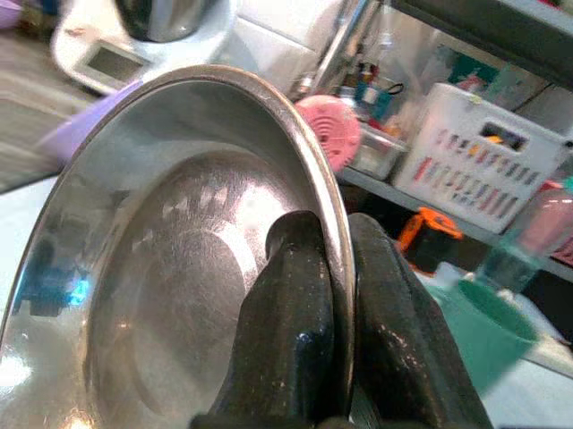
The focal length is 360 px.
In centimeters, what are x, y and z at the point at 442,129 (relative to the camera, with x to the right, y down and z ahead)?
(25.5, -13.2, 59.7)

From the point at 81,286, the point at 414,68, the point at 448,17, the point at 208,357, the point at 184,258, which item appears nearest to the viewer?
the point at 208,357

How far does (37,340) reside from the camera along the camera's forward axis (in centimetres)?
16.1

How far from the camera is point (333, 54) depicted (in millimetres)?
579

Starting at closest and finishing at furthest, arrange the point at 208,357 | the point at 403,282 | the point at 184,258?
the point at 403,282 → the point at 208,357 → the point at 184,258

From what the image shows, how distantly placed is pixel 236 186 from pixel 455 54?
849 mm

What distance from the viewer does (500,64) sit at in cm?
79.5

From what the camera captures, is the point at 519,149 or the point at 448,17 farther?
the point at 448,17

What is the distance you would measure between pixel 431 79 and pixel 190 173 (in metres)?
0.821

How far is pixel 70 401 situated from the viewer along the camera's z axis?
0.157 metres

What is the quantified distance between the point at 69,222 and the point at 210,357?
0.317 ft

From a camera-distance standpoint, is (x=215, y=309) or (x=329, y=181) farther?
(x=215, y=309)

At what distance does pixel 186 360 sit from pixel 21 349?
0.080 m

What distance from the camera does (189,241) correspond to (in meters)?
0.152

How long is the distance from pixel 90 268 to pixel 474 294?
344mm

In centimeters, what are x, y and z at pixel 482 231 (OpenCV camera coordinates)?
(34.5, 3.9, 64.5)

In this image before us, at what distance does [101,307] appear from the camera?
172mm

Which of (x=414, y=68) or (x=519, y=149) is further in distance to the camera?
(x=414, y=68)

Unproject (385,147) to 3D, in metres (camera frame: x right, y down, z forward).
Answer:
(0.171, -0.110, 0.637)

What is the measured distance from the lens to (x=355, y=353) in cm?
6.4

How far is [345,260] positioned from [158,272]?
0.114m

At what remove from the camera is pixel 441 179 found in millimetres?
625

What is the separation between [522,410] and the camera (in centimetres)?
36.3
